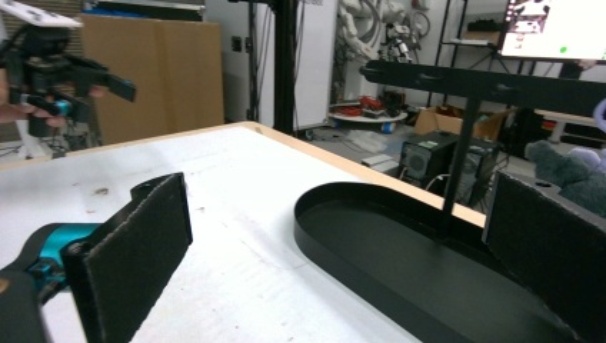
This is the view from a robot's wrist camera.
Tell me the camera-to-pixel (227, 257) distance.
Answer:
Estimated at 0.324 meters.
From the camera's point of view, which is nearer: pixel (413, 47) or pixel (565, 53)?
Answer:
Looks like pixel (565, 53).
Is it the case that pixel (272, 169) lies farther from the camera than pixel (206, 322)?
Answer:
Yes
